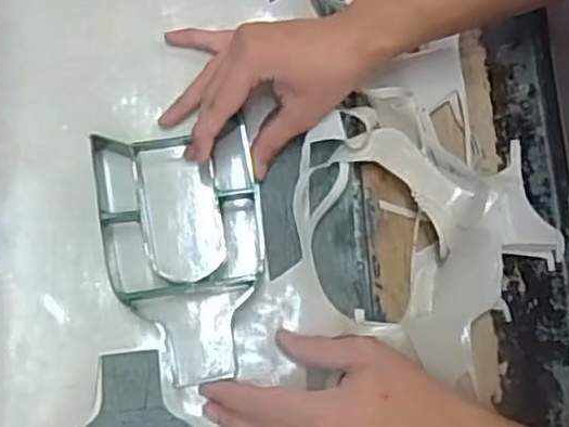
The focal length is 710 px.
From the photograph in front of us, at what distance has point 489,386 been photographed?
0.505 metres

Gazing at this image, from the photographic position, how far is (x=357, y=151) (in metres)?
0.525

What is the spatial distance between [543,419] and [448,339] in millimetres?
89

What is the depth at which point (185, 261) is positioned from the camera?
511 millimetres

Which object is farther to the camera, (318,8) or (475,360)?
(318,8)

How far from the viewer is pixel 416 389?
17.54 inches

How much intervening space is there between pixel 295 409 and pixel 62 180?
241mm

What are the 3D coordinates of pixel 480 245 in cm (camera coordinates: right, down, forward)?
(14.1, 2.3, 51.7)

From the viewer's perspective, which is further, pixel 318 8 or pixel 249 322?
pixel 318 8

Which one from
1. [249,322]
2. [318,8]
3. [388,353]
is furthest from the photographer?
[318,8]

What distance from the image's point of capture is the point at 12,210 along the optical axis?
52.1 cm

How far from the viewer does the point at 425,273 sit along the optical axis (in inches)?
20.21

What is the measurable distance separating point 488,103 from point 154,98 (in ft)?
0.843

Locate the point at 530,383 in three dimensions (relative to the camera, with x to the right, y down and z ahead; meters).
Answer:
(0.174, 0.120, 0.508)

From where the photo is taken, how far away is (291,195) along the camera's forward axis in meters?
0.534

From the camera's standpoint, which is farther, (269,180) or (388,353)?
(269,180)

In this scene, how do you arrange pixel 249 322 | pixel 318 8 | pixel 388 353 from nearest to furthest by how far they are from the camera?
pixel 388 353 → pixel 249 322 → pixel 318 8

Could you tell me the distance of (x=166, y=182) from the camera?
0.531 metres

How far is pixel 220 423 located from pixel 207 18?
1.000ft

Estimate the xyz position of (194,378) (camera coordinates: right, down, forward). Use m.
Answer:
(-0.063, 0.115, 0.494)

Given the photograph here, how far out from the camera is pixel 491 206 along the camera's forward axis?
517 millimetres

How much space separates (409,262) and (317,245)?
71 millimetres

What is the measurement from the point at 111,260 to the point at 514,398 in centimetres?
30.2
